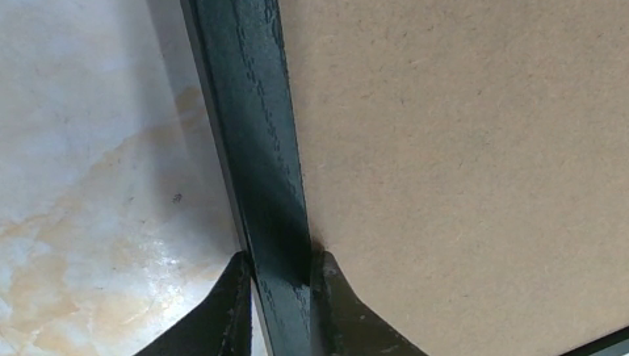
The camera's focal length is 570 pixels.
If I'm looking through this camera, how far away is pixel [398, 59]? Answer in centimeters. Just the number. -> 12.7
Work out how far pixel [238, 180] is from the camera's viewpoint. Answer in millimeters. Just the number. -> 125
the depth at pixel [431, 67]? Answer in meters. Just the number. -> 0.131
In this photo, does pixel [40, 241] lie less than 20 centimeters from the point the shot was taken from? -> yes
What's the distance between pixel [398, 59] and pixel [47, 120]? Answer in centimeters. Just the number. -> 7.5
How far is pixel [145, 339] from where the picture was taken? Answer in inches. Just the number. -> 6.2
